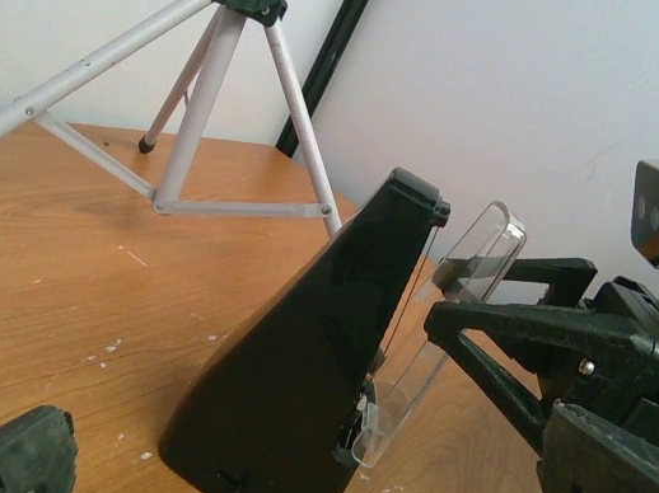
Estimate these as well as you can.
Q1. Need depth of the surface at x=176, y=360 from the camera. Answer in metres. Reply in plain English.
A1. The distance from the camera to the surface at x=176, y=360 is 0.346 m.

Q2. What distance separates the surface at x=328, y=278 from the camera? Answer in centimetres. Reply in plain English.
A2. Along the camera's viewing axis, the surface at x=328, y=278 is 23.0 cm out.

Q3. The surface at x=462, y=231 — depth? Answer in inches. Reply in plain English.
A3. Measured from the camera, the surface at x=462, y=231 is 32.2 in away.

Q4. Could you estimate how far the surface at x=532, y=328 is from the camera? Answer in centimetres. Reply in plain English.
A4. The distance from the camera to the surface at x=532, y=328 is 20.4 cm.

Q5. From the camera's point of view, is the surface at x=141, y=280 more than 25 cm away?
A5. Yes

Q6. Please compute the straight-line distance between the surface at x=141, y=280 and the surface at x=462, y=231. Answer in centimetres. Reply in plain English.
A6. The surface at x=141, y=280 and the surface at x=462, y=231 sit about 55.6 cm from each other.

